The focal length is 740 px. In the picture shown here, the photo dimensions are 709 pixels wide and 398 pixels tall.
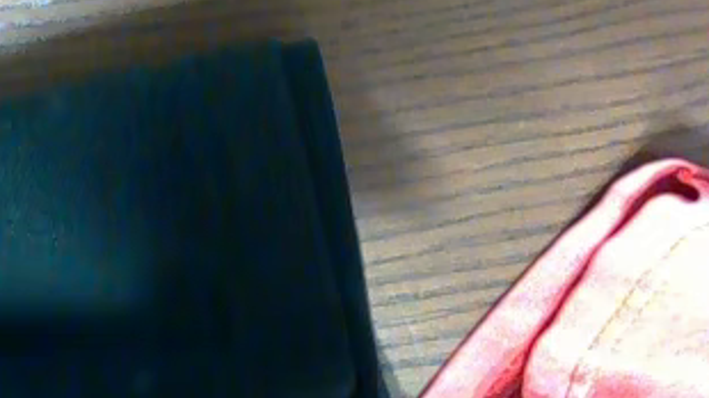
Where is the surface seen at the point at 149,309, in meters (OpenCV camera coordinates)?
(-0.045, 0.024, 0.157)

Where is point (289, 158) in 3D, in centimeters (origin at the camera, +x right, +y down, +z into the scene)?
(-1.4, -0.8, 15.1)

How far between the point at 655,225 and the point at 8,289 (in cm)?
14.1

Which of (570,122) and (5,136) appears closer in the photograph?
(5,136)

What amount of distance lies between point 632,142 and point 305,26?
0.251 feet

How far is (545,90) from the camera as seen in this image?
0.16m

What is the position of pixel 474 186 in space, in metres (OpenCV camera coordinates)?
(0.025, -0.003, 0.166)

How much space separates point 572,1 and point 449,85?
3.0cm

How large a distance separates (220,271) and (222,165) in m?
0.02

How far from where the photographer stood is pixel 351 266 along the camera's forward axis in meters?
0.16

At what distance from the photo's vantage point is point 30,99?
14.2 centimetres

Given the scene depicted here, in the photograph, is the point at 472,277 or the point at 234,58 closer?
the point at 234,58

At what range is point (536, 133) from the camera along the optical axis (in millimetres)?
165

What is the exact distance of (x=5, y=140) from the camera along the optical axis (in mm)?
142

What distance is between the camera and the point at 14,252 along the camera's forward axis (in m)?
0.15

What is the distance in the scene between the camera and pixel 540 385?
177 mm

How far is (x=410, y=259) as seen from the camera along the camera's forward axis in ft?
0.55

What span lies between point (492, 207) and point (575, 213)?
0.02 metres

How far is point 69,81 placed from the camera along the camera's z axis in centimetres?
14.3

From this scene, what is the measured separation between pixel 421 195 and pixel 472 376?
45 mm

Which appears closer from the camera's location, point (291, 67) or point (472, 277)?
point (291, 67)
